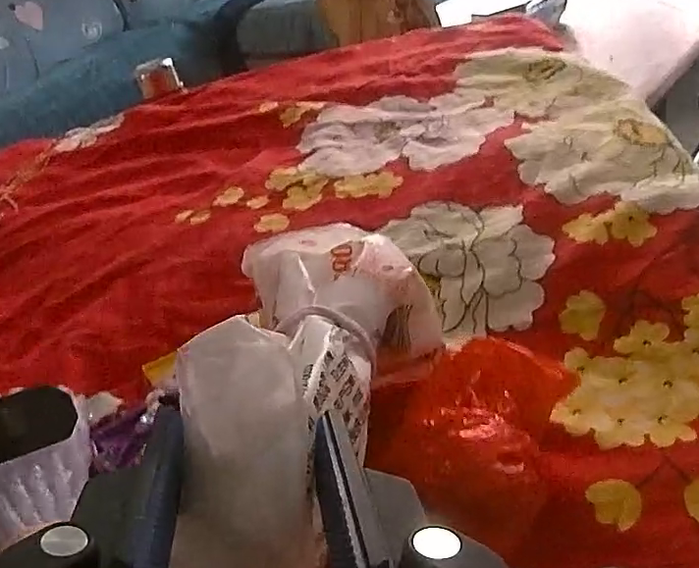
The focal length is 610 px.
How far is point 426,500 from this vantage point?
0.15m

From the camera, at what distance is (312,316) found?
0.18m

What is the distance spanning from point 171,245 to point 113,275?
0.134 ft

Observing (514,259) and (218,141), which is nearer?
(514,259)

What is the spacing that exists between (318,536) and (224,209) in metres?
0.31

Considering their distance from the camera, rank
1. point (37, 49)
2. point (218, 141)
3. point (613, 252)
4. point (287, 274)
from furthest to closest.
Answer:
point (37, 49) → point (218, 141) → point (613, 252) → point (287, 274)

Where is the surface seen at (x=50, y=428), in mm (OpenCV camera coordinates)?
(-87, 43, 158)

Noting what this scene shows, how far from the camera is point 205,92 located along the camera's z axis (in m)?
0.66

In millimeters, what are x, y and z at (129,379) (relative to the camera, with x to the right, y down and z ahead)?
(-108, 48, 281)

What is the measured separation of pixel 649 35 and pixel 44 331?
1091 millimetres

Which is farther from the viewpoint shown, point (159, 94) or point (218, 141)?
point (159, 94)

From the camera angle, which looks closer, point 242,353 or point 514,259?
point 242,353

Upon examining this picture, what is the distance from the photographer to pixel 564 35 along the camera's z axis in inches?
39.52

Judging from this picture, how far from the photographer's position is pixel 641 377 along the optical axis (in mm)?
214

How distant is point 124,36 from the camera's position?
2.03 metres

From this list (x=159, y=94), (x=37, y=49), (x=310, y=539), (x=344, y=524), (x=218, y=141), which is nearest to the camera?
(x=344, y=524)

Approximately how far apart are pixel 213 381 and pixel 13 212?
471mm

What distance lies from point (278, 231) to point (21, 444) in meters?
0.23

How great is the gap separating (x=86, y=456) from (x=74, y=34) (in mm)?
2543

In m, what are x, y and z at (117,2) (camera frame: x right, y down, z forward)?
(-0.995, -1.270, 2.335)

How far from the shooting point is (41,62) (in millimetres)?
2106

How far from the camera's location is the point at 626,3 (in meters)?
1.14

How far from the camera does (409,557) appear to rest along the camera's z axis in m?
0.08
